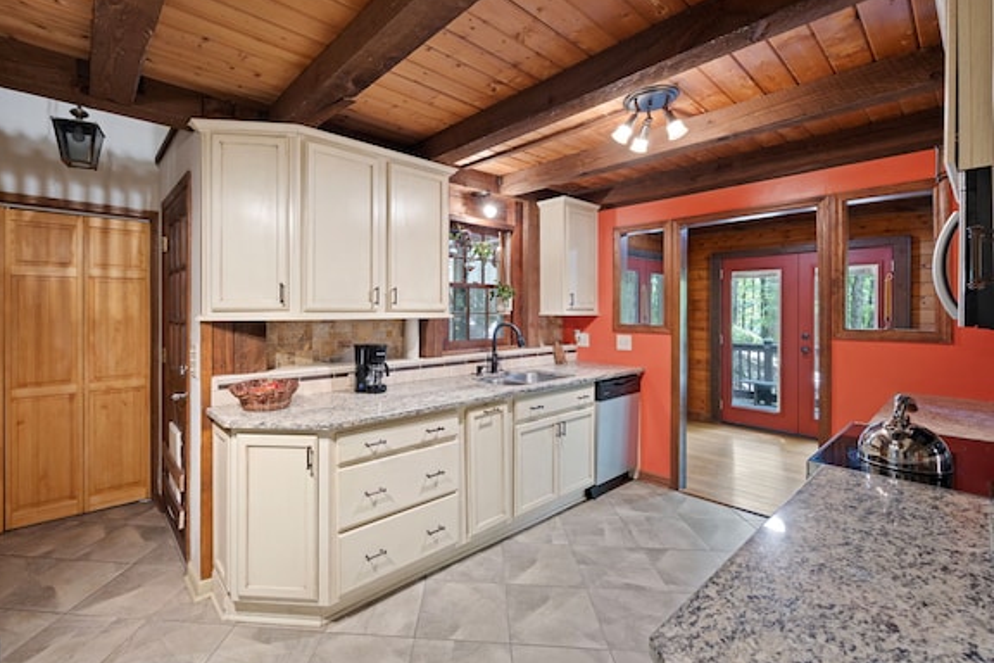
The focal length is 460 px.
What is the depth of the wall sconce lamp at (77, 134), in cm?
244.3
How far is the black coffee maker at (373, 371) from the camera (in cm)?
267.8
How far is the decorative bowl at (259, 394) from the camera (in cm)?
217.8
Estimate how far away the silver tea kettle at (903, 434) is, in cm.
136.9
